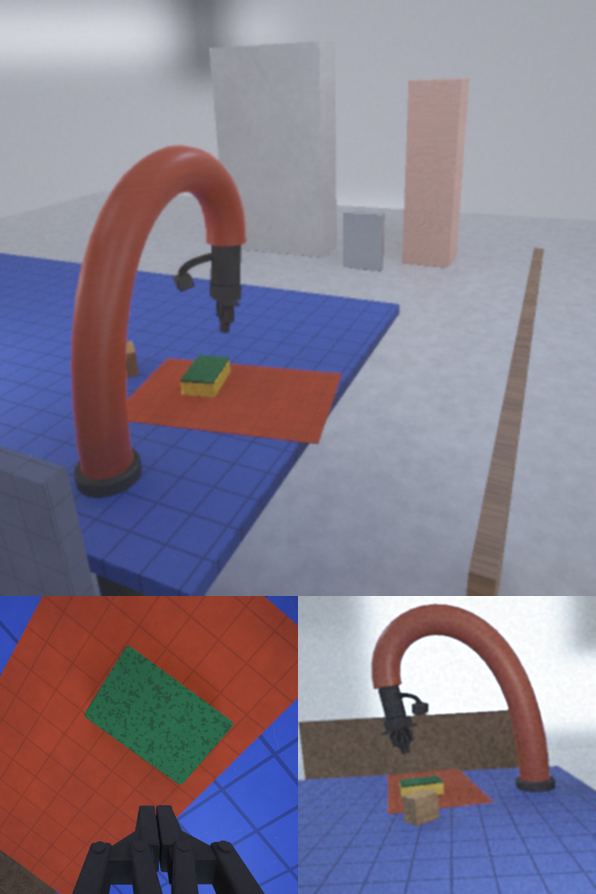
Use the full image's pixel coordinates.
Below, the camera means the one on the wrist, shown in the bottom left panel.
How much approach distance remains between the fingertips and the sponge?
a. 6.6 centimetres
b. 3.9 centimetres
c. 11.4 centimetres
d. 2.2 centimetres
a. 6.6 centimetres
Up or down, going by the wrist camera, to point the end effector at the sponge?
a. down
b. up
b. up
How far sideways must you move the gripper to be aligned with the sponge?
0.6 centimetres to the right
